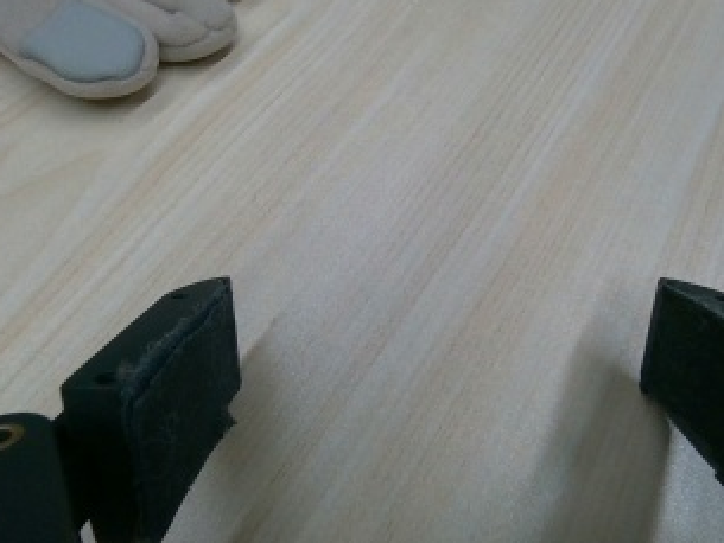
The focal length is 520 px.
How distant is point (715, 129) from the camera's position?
13.1 cm

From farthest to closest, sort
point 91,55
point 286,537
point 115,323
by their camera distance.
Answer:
point 91,55
point 115,323
point 286,537

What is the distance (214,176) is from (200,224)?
14 millimetres

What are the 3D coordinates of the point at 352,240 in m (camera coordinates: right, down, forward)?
(-0.002, -0.007, 0.121)

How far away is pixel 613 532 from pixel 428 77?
0.120 metres

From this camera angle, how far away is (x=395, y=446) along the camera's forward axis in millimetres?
98

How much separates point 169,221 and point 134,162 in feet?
0.073

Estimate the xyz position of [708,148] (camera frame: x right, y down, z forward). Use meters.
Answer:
(0.091, -0.032, 0.128)

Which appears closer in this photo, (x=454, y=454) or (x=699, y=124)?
(x=454, y=454)

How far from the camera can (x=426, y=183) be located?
12.7 centimetres

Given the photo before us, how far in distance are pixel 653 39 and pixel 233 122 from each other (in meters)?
0.126

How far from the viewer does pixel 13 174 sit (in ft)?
0.443

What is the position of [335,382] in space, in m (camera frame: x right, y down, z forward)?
(-0.005, 0.023, 0.105)

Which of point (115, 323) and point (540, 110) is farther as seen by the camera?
point (540, 110)

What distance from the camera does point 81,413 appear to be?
0.060m

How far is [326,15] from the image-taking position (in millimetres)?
160

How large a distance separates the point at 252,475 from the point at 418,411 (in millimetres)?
34

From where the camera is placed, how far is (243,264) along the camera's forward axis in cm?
11.9

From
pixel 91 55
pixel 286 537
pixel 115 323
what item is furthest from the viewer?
pixel 91 55

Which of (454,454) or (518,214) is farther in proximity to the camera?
(518,214)

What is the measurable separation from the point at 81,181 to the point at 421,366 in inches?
3.78

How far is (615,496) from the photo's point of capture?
9.1cm

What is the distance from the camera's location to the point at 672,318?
8.1cm
